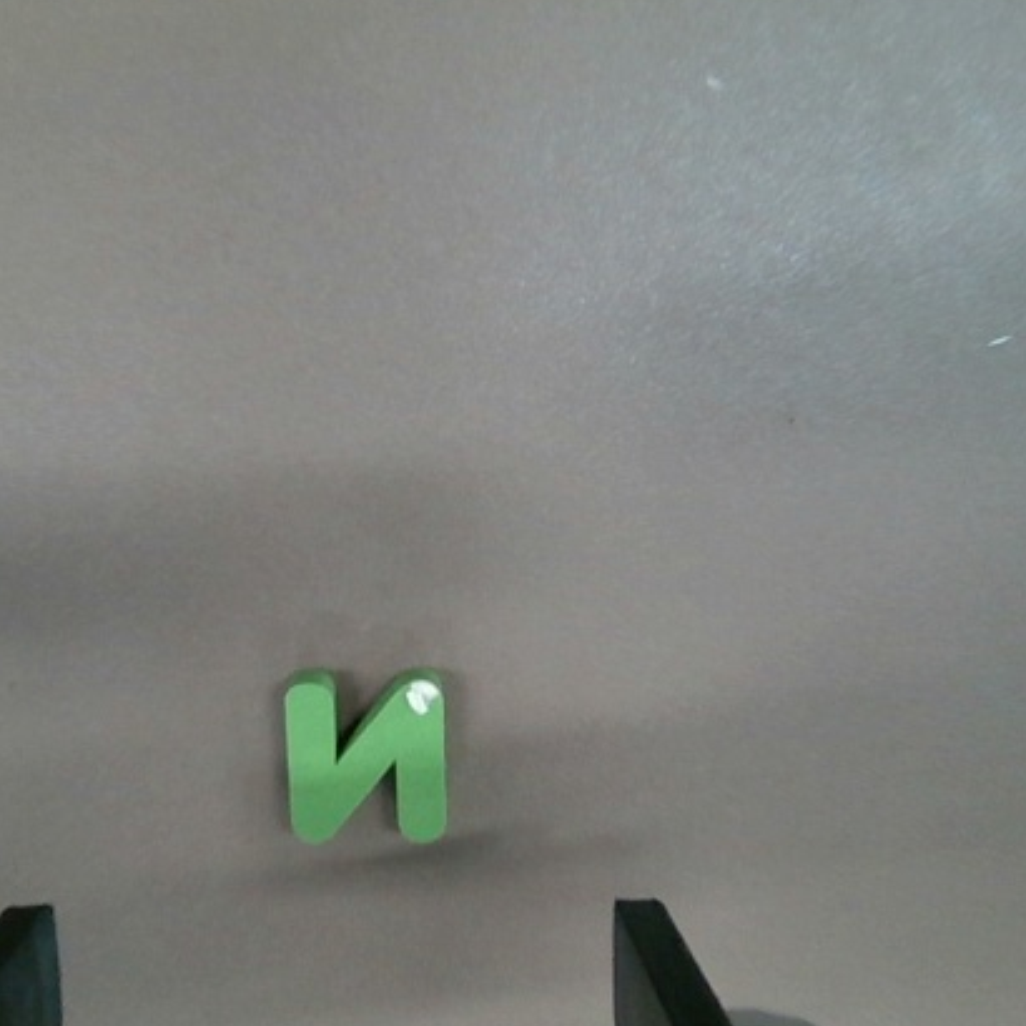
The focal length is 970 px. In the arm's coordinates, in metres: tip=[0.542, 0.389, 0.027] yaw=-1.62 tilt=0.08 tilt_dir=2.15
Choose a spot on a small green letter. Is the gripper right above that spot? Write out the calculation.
Small green letter: at (397, 738)
Going straight down, the gripper lands at: (353, 844)
Error right in the image ~ 0.010 m
Error up in the image ~ 0.025 m
Image right, in the arm's axes = (cos(yaw), sin(yaw)) = (cos(-1.62), sin(-1.62)) = (-0.049, -0.999)
Image up, in the arm's axes = (-sin(yaw), cos(yaw)) = (0.999, -0.049)
Move = error right * image right + error up * image up = 0.010 * (-0.049, -0.999) + 0.025 * (0.999, -0.049) = (0.024, -0.011) m
New position = tip + move = (0.542, 0.389) + (0.024, -0.011) = (0.566, 0.378) m
Length of the move = sqrt(0.024**2 + (-0.011)**2) = 0.026 m
Lined up (within 0.02 m)? 0.026 >= 0.02, so no
